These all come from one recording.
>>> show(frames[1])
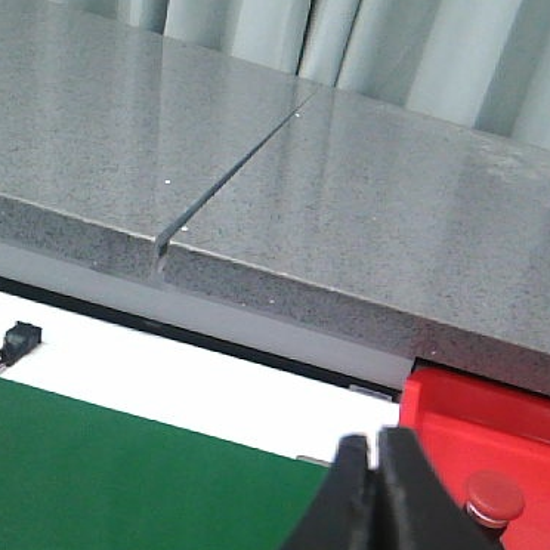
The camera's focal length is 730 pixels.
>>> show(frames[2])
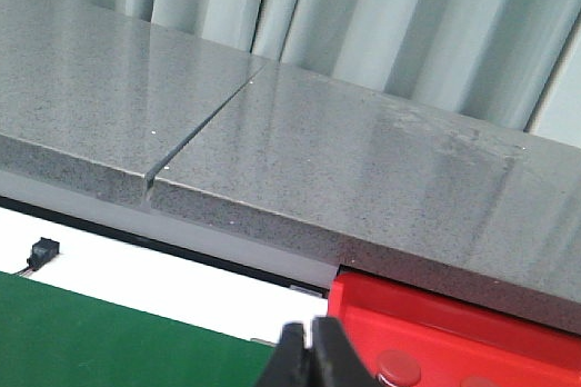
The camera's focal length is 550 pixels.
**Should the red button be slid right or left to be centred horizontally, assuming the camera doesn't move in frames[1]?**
left

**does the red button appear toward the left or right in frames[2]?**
right

